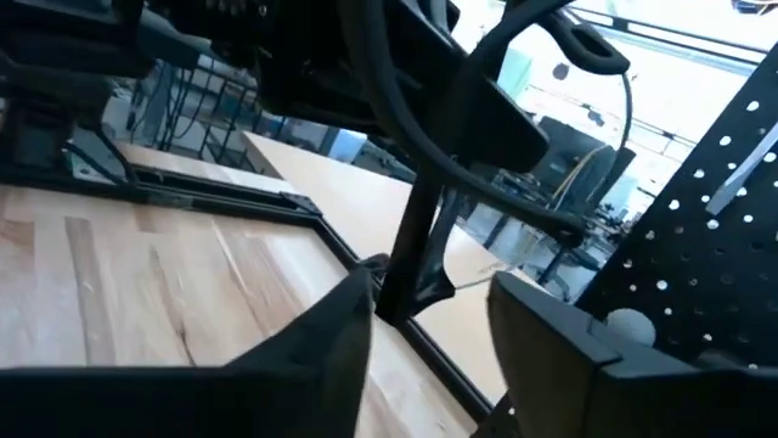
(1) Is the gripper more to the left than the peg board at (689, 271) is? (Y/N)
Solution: Y.
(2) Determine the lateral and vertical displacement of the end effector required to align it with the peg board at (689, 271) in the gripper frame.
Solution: Right 7.5 inches / down 2.7 inches.
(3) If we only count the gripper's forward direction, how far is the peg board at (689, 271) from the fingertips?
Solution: Around 5.5 inches.
